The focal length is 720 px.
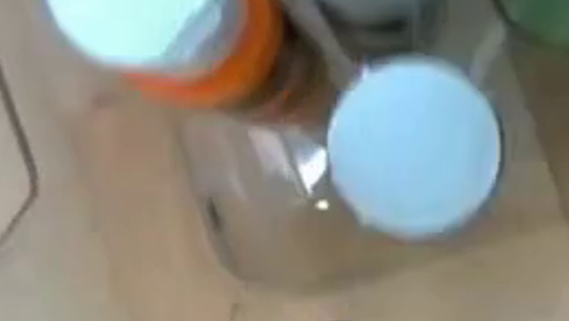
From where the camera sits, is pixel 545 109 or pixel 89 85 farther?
pixel 89 85

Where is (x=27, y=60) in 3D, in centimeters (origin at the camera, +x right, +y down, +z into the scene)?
(-7.4, -2.8, 23.3)

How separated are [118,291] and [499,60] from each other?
0.436 ft

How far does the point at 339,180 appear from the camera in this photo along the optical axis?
11.2 centimetres

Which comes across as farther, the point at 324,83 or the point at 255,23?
the point at 324,83

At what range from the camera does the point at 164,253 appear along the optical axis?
225mm

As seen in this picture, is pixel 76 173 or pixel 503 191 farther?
pixel 76 173

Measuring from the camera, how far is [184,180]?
223mm

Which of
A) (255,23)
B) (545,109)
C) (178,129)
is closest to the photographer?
(255,23)

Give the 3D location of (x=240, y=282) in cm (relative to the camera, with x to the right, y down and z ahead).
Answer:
(-1.3, 3.7, 22.0)

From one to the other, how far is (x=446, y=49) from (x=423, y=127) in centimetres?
10.8

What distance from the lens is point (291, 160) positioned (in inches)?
8.56

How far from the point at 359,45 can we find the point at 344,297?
77 millimetres

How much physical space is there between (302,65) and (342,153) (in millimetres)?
69

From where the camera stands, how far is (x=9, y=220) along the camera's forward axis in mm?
234

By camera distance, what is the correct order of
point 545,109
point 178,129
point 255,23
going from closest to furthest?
point 255,23
point 545,109
point 178,129

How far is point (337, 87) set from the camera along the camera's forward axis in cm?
21.5

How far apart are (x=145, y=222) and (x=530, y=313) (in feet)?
0.39

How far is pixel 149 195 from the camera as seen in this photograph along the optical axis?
0.740ft

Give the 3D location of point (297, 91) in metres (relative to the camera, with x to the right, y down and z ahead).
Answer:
(0.004, -0.017, 0.186)

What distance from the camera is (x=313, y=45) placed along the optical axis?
8.42 inches

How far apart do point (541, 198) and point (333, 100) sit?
6.8 cm

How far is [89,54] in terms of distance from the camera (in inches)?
4.69
